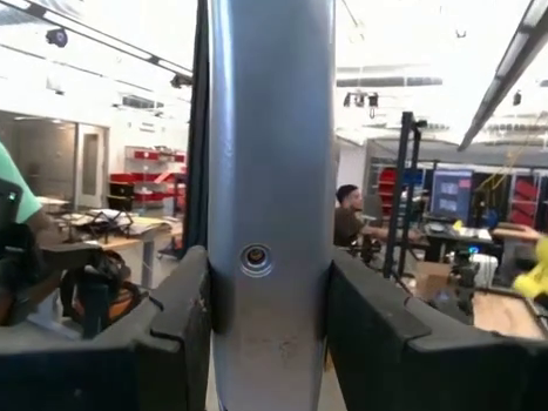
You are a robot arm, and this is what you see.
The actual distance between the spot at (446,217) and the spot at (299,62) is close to 4.04 m.
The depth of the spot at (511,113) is 5.10 m.
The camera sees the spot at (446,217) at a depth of 3.79 m.
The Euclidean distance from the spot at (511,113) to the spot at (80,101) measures 5.58 m.
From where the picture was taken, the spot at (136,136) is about 4.94 m away.
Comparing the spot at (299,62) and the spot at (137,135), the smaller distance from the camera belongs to the spot at (299,62).
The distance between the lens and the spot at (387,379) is 0.07 m.
